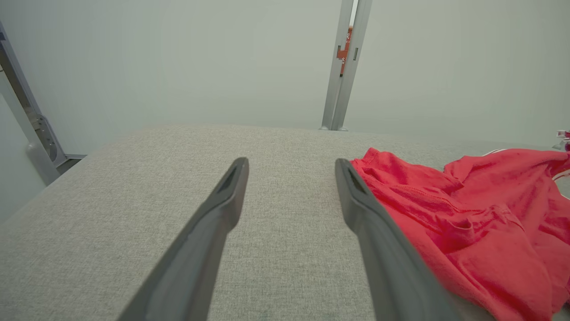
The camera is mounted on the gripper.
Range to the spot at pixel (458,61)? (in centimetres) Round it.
~65 cm
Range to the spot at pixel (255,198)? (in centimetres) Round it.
~26 cm
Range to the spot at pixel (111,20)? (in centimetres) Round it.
~57 cm
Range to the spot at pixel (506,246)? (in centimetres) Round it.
~18 cm
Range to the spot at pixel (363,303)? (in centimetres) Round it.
~17 cm
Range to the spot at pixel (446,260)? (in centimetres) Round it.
~17 cm
